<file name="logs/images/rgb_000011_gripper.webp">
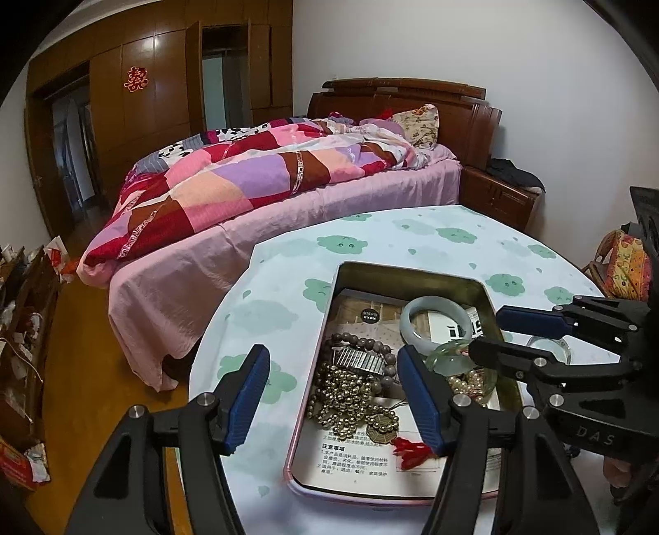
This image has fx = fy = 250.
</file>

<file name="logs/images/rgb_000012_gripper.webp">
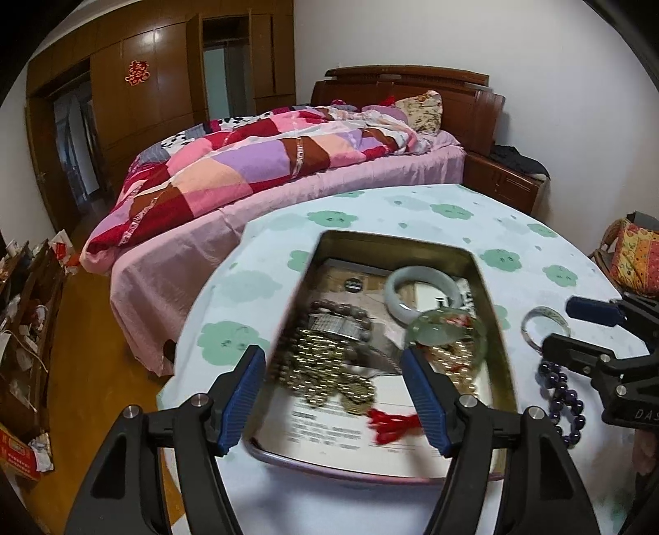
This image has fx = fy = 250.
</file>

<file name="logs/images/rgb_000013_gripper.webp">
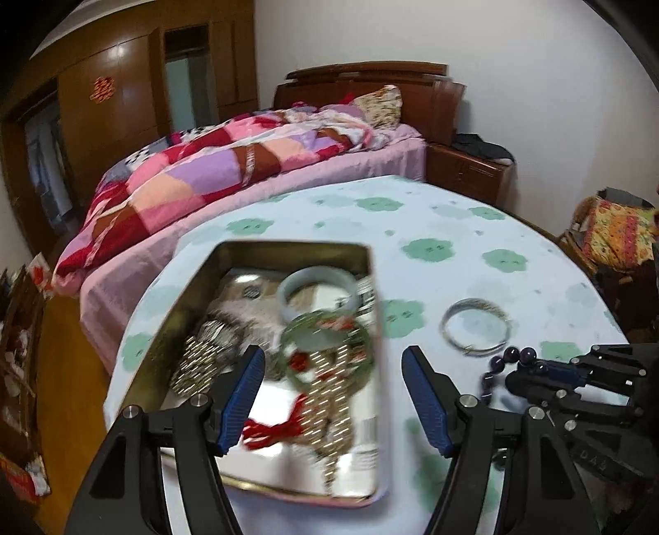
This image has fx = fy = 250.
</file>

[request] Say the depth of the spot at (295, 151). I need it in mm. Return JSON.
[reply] {"result_mm": 965}
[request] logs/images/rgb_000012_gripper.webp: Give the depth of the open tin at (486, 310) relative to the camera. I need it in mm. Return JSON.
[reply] {"result_mm": 174}
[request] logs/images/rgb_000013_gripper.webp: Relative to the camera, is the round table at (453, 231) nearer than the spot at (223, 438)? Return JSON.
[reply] {"result": false}
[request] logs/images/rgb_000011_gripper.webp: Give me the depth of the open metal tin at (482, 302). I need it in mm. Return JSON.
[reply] {"result_mm": 217}
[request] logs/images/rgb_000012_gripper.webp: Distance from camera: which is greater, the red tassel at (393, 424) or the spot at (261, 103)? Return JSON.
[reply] {"result": "spot at (261, 103)"}
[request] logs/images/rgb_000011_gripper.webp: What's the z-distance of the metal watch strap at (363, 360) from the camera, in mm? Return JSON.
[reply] {"result_mm": 182}
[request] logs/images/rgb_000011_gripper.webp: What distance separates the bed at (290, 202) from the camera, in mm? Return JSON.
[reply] {"result_mm": 828}
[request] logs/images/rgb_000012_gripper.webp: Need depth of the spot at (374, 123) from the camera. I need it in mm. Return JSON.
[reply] {"result_mm": 1250}
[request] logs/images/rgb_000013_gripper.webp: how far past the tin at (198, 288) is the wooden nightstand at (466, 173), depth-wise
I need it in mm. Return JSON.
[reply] {"result_mm": 1084}
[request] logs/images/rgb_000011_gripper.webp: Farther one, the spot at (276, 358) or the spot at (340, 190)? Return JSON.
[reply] {"result": "spot at (340, 190)"}
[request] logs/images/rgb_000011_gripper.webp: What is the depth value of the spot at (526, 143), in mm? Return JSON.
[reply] {"result_mm": 1181}
